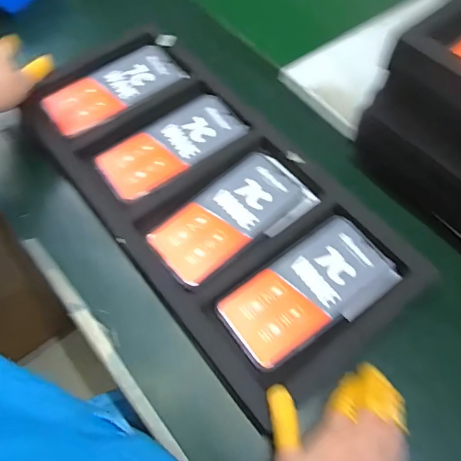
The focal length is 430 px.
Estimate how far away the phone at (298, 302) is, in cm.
41.0
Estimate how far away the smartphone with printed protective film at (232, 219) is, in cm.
45.0
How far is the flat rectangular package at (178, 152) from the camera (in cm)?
49.6
